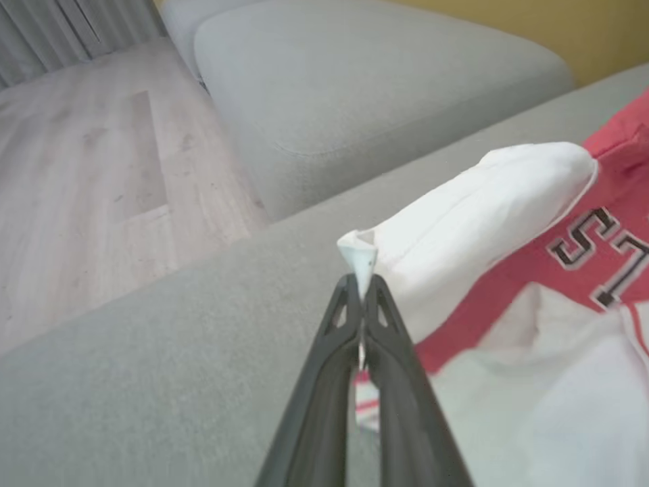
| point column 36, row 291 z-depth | 88.5 centimetres. |
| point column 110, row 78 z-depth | 220.1 centimetres. |
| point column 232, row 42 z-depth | 85.1 centimetres. |
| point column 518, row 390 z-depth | 15.0 centimetres. |
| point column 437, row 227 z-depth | 12.3 centimetres. |
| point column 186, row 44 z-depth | 143.7 centimetres. |
